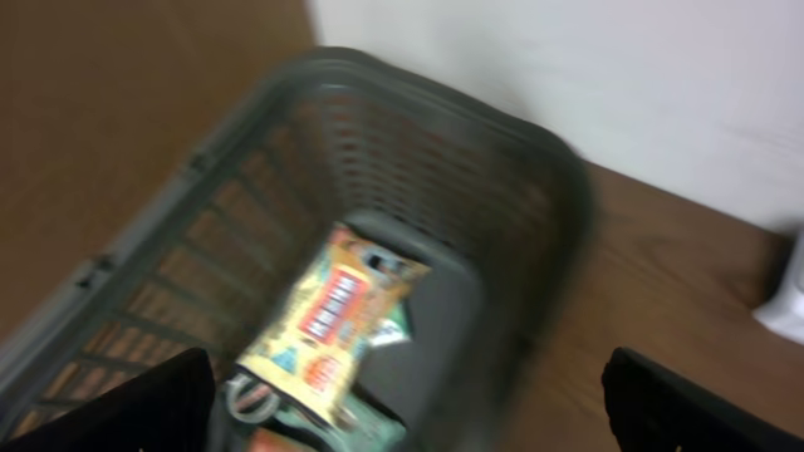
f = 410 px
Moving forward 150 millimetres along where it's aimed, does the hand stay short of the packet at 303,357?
Yes.
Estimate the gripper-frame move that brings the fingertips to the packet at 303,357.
It's 112 millimetres to the left, 256 millimetres down and 270 millimetres forward in the gripper's frame.
